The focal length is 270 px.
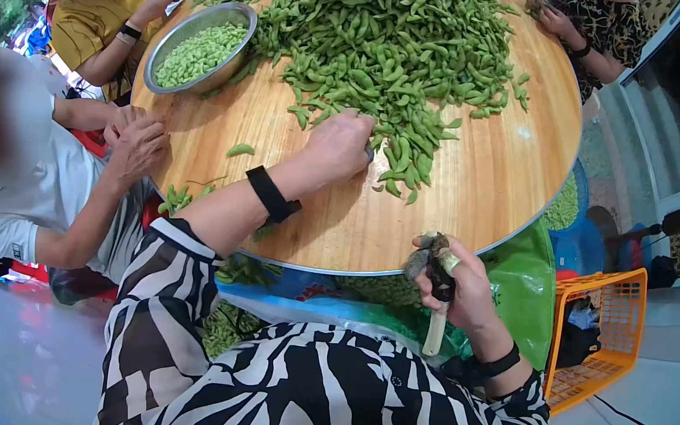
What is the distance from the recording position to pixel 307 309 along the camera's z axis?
38.4 cm

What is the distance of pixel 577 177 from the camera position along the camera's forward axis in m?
0.729

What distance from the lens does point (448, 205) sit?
37.6 centimetres

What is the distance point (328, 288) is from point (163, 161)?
0.388 metres

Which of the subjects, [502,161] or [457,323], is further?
[502,161]

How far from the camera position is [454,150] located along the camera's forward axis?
395mm

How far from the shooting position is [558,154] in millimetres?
380

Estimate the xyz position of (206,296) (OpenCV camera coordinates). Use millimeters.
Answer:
(-142, 89, 252)

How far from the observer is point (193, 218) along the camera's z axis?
0.260 metres

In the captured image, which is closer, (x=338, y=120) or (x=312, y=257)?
(x=338, y=120)

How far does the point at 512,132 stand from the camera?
0.395 meters

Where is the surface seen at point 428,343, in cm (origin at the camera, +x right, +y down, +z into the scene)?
(11.6, 17.3, 31.2)

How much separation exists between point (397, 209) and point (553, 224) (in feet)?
2.436

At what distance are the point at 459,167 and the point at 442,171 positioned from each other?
0.031 m

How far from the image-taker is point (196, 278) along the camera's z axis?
23.5cm

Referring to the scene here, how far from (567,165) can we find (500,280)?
0.275 meters

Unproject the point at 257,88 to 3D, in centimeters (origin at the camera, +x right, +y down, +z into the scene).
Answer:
(-14.9, -22.3, 43.4)

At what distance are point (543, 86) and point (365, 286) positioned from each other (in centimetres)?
58.8

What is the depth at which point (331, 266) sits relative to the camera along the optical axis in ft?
1.188

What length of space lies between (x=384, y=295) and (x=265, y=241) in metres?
0.264

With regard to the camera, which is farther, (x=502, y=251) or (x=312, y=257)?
(x=502, y=251)

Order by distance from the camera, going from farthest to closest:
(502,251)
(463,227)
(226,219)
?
(502,251), (463,227), (226,219)

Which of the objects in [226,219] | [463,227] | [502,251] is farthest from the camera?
[502,251]
